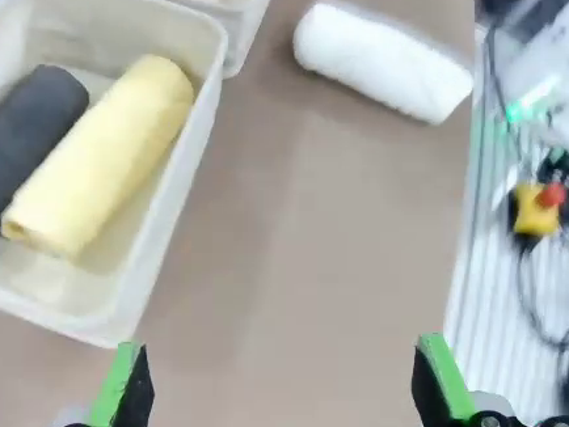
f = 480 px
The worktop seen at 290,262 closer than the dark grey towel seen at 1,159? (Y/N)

N

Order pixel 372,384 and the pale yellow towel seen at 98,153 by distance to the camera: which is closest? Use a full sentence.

Checking pixel 372,384 against the pale yellow towel seen at 98,153, the one with less depth is the pale yellow towel seen at 98,153.

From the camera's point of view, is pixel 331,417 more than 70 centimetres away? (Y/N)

N

